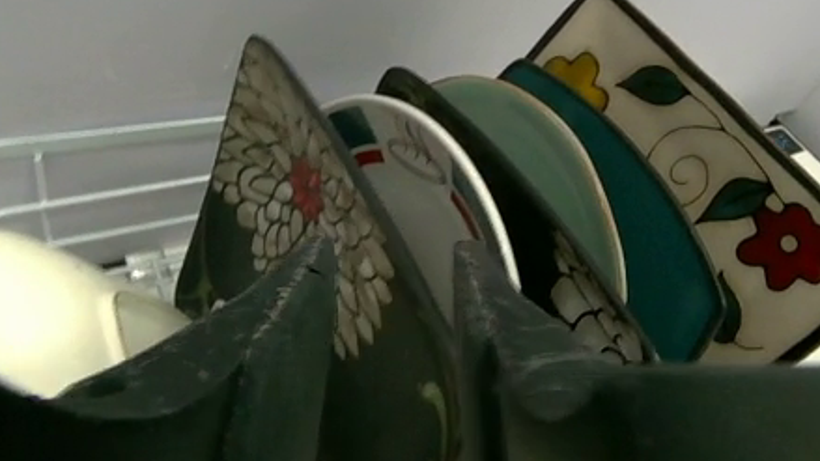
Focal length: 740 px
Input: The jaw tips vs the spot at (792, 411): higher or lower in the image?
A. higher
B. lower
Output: A.
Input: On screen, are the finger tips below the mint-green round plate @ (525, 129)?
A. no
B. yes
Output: B.
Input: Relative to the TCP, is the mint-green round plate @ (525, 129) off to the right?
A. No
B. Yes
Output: B.
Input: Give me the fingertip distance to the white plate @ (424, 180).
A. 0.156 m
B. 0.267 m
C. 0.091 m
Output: A.
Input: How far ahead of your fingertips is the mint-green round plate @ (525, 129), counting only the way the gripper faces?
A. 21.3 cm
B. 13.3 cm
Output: B.
